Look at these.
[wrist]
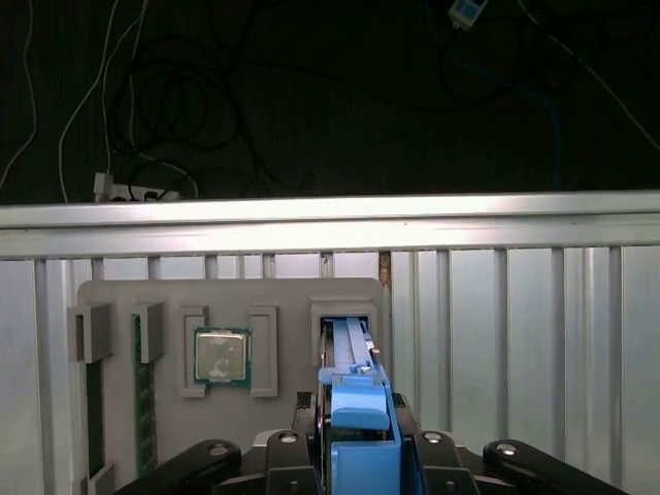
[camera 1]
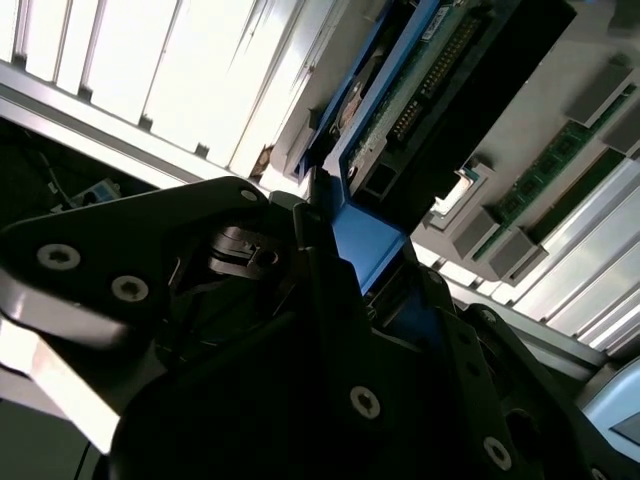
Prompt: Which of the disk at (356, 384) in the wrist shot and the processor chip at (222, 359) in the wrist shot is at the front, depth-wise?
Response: When the disk at (356, 384) in the wrist shot and the processor chip at (222, 359) in the wrist shot are compared by distance to the camera, the closer is the disk.

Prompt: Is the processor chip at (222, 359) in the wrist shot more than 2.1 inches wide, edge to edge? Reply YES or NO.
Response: NO.

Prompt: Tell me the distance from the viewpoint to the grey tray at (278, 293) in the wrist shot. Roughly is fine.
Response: The distance between the lens and the grey tray at (278, 293) in the wrist shot is 11 inches.

